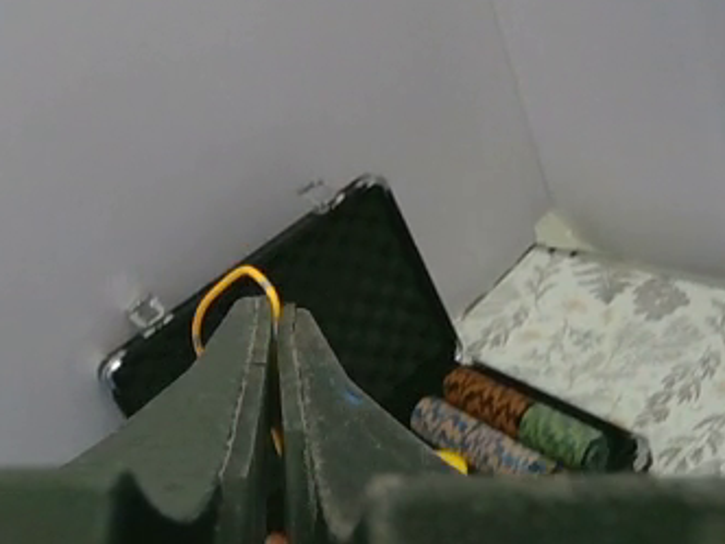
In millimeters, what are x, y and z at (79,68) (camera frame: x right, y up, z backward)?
(-213, 153, -623)

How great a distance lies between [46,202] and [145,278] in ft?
0.35

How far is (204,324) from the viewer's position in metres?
0.69

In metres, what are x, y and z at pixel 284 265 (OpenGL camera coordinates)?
(-0.067, 0.006, -0.726)

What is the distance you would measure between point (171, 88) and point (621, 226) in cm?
54.4

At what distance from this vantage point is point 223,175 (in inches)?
28.65

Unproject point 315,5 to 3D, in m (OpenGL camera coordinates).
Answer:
(-0.042, 0.240, -0.758)

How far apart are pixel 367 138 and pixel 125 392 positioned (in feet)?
1.11

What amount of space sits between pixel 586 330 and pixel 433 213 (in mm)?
193

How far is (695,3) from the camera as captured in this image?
737 mm

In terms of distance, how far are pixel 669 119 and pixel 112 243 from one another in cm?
53.3

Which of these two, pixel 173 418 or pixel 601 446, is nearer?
pixel 173 418

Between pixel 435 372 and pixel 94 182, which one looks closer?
pixel 94 182

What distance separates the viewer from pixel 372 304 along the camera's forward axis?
791 mm

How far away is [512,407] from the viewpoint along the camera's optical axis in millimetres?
759

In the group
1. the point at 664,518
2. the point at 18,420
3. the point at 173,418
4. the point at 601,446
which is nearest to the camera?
the point at 664,518

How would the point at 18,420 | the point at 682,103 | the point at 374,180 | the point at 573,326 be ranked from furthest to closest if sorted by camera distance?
the point at 573,326 → the point at 682,103 → the point at 374,180 → the point at 18,420

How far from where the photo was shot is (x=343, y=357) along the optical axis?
0.79 meters

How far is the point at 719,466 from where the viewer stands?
0.69 meters

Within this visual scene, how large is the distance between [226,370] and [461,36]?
32.84 inches

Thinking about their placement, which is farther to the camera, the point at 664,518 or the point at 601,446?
the point at 601,446

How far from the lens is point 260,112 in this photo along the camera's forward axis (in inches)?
29.20

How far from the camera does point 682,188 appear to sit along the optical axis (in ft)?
2.89
